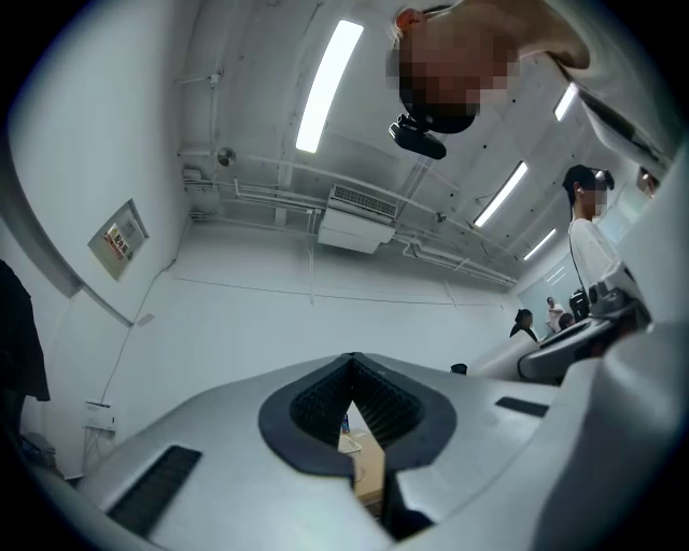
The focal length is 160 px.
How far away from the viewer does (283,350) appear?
1375 mm

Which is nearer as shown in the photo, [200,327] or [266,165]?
[200,327]

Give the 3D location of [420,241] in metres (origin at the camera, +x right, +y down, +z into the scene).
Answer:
(1.128, -0.502, 2.309)

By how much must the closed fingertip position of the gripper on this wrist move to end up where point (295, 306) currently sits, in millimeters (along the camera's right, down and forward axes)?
(-551, 288, 1583)

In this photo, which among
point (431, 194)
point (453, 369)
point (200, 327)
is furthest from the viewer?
point (431, 194)

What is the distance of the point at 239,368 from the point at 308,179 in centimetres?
232.5

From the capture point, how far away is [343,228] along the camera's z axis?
2.016 m

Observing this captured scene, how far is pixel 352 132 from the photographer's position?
1597 mm

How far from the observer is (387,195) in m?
2.250

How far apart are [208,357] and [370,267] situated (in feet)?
7.477

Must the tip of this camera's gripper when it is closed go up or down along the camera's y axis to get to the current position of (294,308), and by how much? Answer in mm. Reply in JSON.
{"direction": "down", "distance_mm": 308}

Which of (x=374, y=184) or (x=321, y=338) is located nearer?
(x=321, y=338)

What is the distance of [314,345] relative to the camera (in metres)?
1.501

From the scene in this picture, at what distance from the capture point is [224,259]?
1.703 m

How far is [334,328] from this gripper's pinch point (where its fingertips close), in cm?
166.1

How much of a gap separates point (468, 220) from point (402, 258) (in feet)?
5.622

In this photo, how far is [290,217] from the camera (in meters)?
2.359

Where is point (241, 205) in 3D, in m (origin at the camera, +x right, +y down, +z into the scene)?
(-1.514, -1.015, 2.022)

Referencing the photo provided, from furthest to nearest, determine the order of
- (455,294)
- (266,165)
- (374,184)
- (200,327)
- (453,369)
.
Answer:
(455,294) > (374,184) > (266,165) > (453,369) > (200,327)

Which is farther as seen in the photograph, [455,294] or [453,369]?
[455,294]

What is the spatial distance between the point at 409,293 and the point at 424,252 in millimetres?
697

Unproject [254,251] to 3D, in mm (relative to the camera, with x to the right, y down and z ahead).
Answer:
(-1181, -303, 1933)

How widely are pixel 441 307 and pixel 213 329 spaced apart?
3.107 metres

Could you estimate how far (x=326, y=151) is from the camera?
68.95 inches

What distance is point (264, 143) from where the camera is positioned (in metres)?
1.421

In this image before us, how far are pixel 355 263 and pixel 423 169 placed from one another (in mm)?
1748

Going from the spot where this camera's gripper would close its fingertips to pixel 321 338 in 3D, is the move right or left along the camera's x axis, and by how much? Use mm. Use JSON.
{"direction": "left", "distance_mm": 256}
